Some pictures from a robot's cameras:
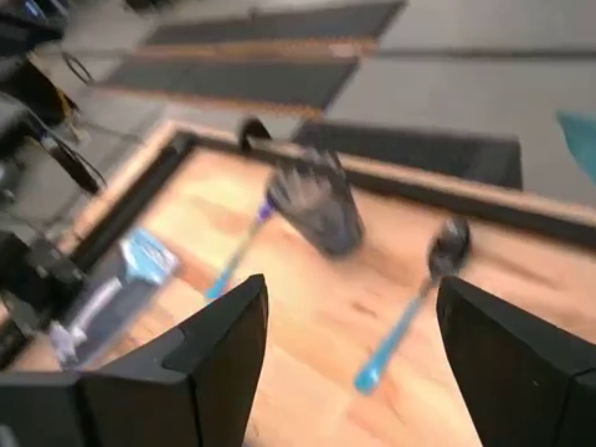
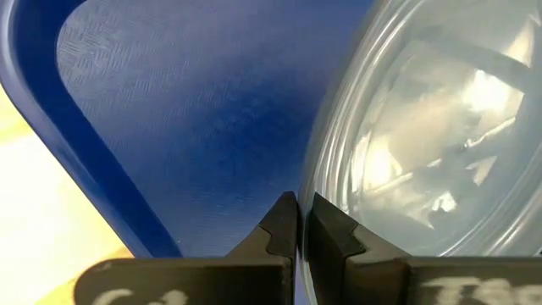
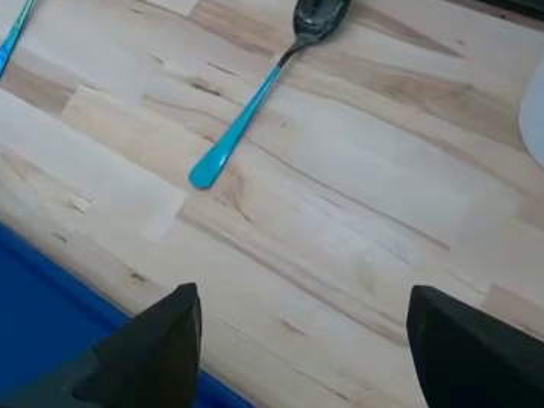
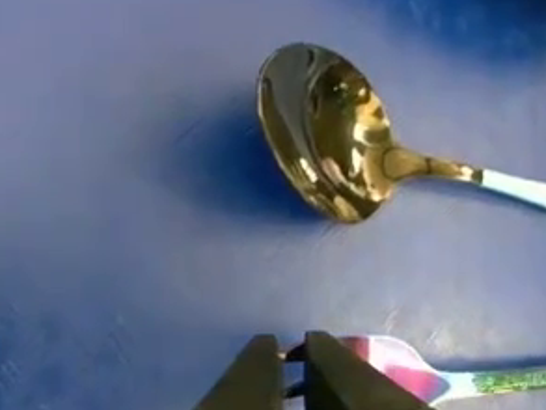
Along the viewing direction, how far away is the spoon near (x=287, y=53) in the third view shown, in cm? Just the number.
39.3
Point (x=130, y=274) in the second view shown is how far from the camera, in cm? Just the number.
3.5
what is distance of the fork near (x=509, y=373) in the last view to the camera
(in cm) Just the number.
19.4
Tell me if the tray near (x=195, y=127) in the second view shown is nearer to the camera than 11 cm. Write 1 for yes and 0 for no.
0
